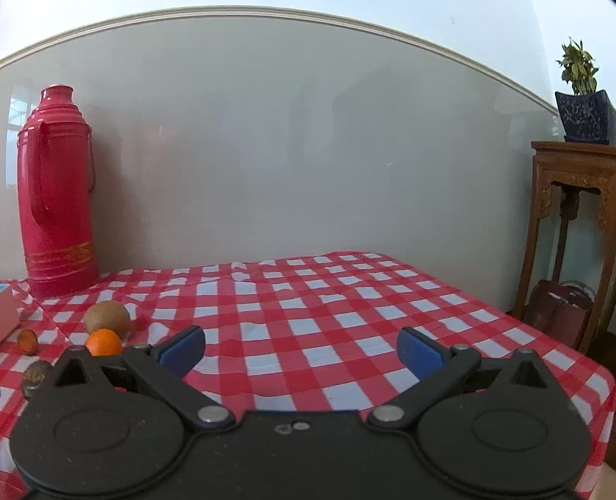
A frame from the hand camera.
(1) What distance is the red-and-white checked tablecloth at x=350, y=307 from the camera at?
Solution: The distance between the lens and the red-and-white checked tablecloth at x=350, y=307 is 14.7 inches.
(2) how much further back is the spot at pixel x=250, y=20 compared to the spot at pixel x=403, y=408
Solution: The depth of the spot at pixel x=250, y=20 minus the depth of the spot at pixel x=403, y=408 comes out to 16.8 inches.
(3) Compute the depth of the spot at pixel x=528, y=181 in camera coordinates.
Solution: From the lens, the spot at pixel x=528, y=181 is about 31.4 inches away.
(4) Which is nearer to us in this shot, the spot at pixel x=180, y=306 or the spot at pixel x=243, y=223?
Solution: Comparing the spot at pixel x=180, y=306 with the spot at pixel x=243, y=223, the nearer to the camera is the spot at pixel x=180, y=306.
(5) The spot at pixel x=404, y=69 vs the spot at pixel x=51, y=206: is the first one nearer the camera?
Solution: Nope.
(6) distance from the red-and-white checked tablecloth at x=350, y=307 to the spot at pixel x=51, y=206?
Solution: Straight-line distance, the red-and-white checked tablecloth at x=350, y=307 to the spot at pixel x=51, y=206: 18.6 inches.
